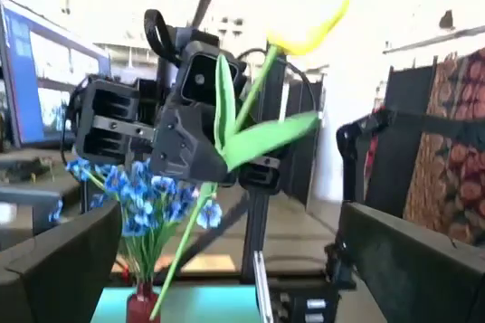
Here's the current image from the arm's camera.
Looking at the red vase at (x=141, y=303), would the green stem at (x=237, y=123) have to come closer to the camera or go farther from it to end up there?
farther

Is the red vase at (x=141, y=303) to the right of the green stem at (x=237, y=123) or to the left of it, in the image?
left

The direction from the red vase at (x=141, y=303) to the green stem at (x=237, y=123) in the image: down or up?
up

